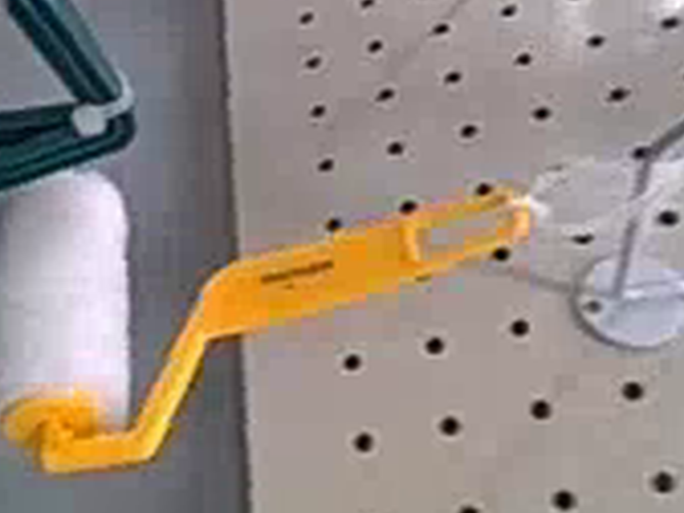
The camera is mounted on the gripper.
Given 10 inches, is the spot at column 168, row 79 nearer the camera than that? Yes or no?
no

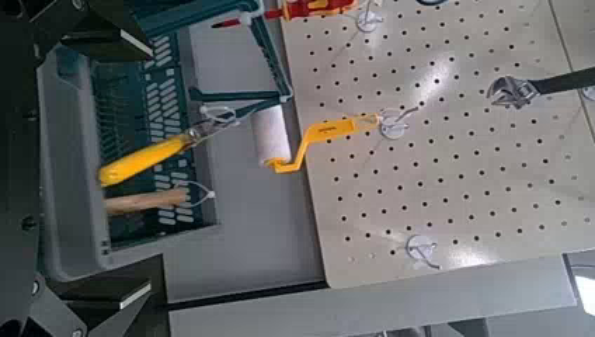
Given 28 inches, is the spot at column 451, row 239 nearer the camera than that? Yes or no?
yes

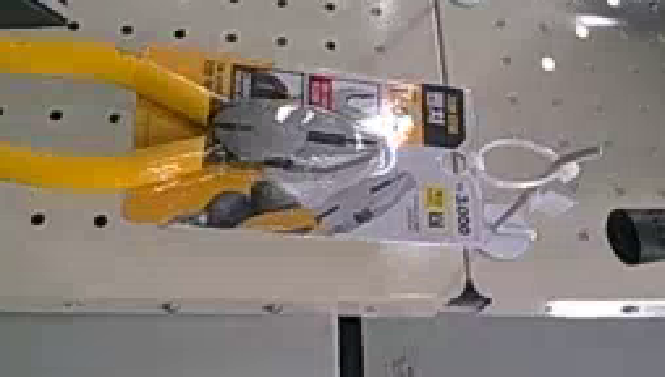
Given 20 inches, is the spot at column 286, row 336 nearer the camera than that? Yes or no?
yes

